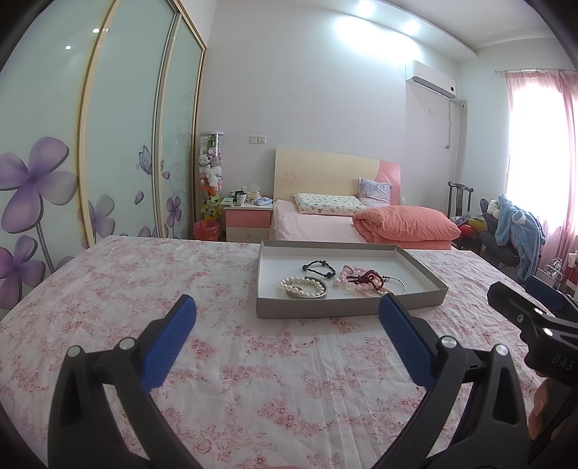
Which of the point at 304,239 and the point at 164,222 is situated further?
the point at 164,222

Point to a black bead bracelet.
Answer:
(318,268)

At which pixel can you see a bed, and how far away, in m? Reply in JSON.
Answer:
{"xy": [325, 223], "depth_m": 1.722}

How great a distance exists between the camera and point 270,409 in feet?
0.519

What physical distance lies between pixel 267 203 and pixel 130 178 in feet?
4.312

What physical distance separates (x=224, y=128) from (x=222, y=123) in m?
0.066

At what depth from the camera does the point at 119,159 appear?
3.007 feet

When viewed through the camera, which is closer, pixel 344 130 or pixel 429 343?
pixel 429 343

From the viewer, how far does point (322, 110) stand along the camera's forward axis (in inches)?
83.02

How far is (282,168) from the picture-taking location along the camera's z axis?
222.0 centimetres

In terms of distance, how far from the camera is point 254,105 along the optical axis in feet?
6.649

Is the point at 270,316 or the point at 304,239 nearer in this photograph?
the point at 270,316

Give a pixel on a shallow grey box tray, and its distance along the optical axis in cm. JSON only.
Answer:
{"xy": [325, 308], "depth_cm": 28.6}

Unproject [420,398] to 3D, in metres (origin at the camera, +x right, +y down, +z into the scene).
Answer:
(0.140, 0.174, 0.155)

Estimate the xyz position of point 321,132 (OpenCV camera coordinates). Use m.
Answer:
(0.355, -1.103, 2.194)

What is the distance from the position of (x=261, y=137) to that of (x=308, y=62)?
3.440 feet

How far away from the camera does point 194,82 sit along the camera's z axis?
171.5 cm

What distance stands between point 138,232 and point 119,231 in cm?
21.6

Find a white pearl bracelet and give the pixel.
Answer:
[302, 284]

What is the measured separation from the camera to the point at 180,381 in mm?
169

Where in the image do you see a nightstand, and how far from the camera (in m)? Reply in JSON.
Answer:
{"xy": [247, 220], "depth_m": 2.072}

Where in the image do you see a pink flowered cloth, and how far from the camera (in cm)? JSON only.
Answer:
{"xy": [144, 288], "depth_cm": 30.8}

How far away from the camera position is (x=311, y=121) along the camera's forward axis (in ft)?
7.033
